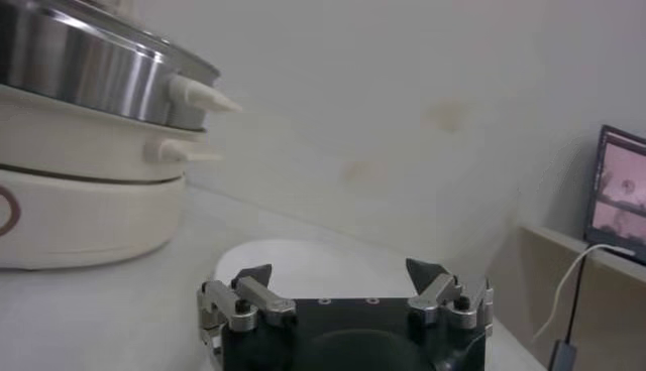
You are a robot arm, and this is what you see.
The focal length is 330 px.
Operator: In this picture, how far from the camera is the point at (544, 43), in mm? Number only.
Robot: 697
Operator: Would you say the point at (102, 280) or the point at (34, 300) is farther from the camera?
Robot: point at (102, 280)
Operator: What's the distance from my viewpoint to the point at (290, 127), in mm? Number only.
Robot: 700
